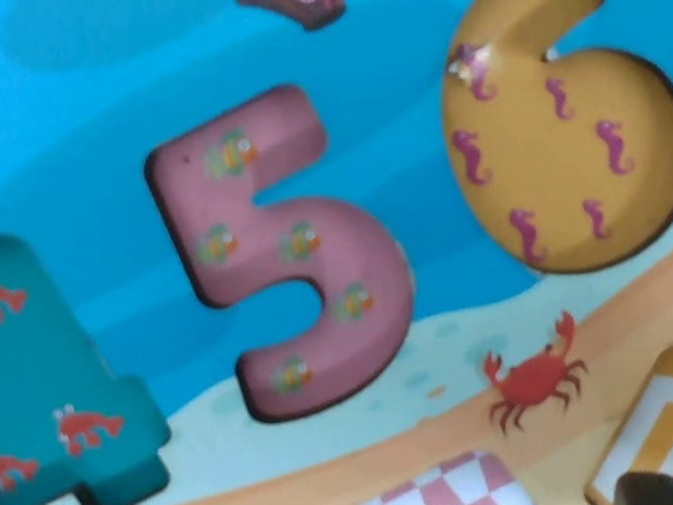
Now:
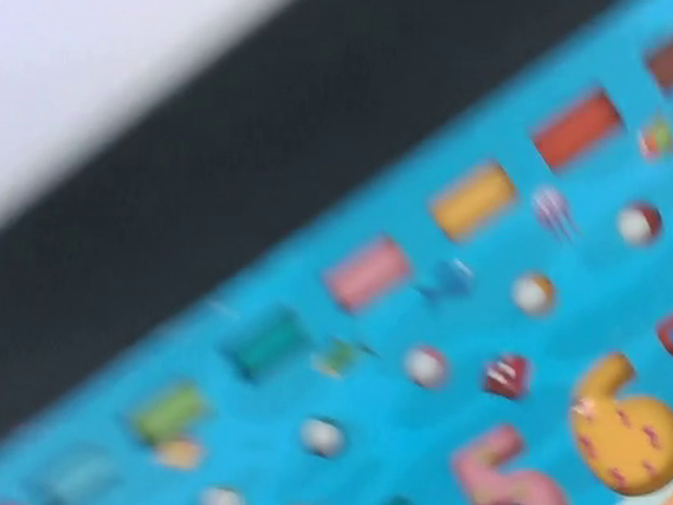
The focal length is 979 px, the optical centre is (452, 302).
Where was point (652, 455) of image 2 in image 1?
[610, 189]
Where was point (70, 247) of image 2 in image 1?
out of view
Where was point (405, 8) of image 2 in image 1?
out of view
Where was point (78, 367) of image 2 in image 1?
out of view
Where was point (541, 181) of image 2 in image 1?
out of view
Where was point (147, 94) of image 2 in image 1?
out of view
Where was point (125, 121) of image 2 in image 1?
out of view
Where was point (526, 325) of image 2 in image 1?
out of view
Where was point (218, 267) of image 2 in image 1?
out of view
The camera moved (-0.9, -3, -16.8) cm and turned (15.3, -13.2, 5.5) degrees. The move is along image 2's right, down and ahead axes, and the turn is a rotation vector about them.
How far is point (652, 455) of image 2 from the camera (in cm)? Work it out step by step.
Same point in image 1: (610, 189)
Lens distortion: small
Without the rotation = (610, 189) rotated by (-15.3, 13.2, -5.5) degrees = (857, 427)
Parallax in x = 857 − 652 = 205 px
Pixels from centre = 857 − 452 = 405 px
Depth = (focal length × move right − pixels from centre × move ahead) / parallax = (979 × (-0.9) − 405 × (-16.8)) / 205 = (-881.1 − (-6804)) / 205 = 5922.9 / 205 = 28.9 cm
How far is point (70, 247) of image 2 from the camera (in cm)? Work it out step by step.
Same point in image 1: out of view, so can't triangulate
Depth by eye ≈ 34.0 cm
